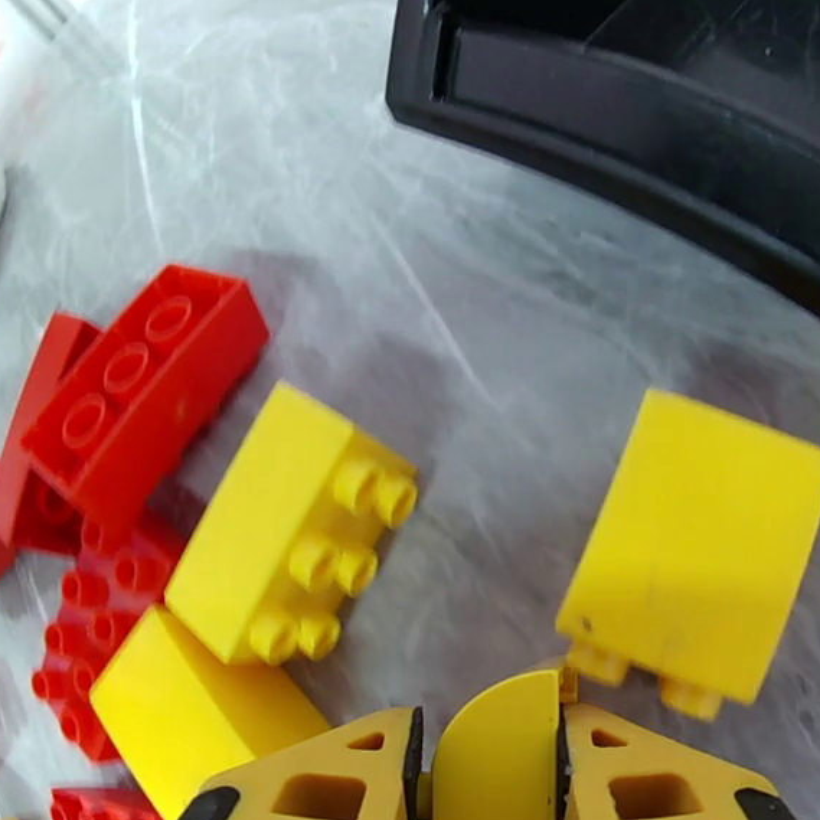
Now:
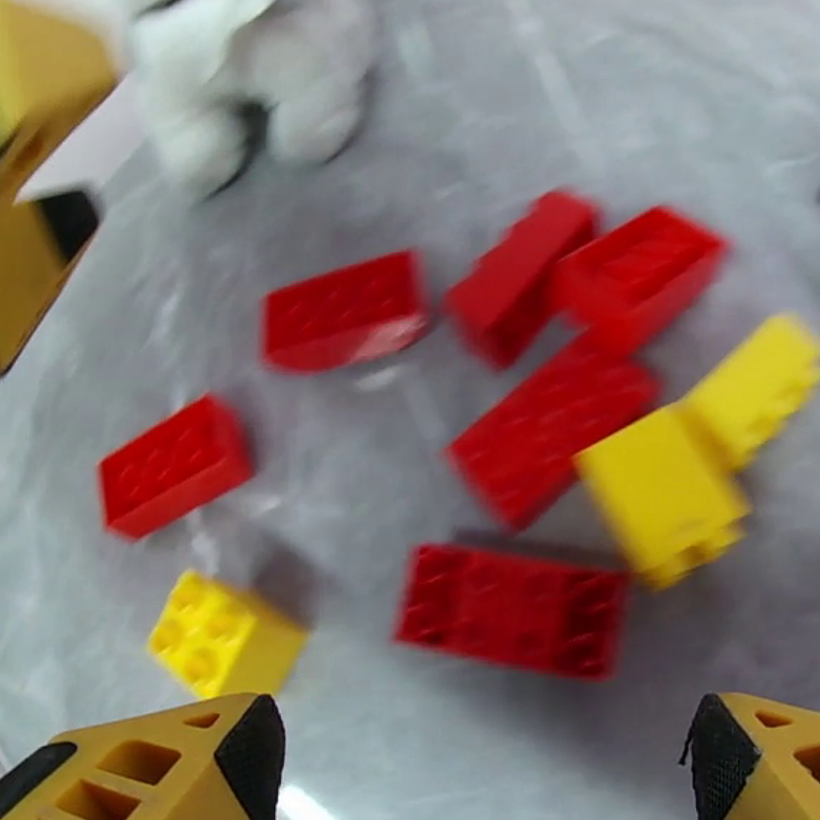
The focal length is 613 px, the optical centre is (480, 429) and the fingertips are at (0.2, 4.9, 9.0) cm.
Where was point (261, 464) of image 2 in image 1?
out of view
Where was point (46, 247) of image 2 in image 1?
out of view
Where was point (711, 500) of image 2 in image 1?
[226, 739]
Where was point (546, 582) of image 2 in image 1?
out of view
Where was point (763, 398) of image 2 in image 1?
[274, 548]
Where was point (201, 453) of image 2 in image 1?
out of view
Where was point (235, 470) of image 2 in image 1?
out of view
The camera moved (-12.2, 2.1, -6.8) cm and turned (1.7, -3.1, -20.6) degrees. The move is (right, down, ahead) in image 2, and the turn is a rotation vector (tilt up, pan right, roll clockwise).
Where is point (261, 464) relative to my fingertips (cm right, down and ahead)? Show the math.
Match in image 1: out of view, so can't triangulate
Depth ≈ 22.4 cm
Right of the camera ≈ -8.4 cm
Down from the camera ≈ 1.4 cm
Offset = (right, down, depth) − fingertips = (-8.4, 1.4, 22.4) − (0.2, 4.9, 9.0) = (-8.6, -3.5, 13.4) cm
Between the fingers? no
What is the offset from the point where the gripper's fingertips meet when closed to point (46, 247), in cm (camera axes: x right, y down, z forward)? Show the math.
Match in image 1: out of view, so can't triangulate
Depth ≈ 14.7 cm
Right of the camera ≈ -13.7 cm
Down from the camera ≈ -5.8 cm
Offset = (right, down, depth) − fingertips = (-13.7, -5.8, 14.7) − (0.2, 4.9, 9.0) = (-13.9, -10.7, 5.7) cm
Between the fingers? no
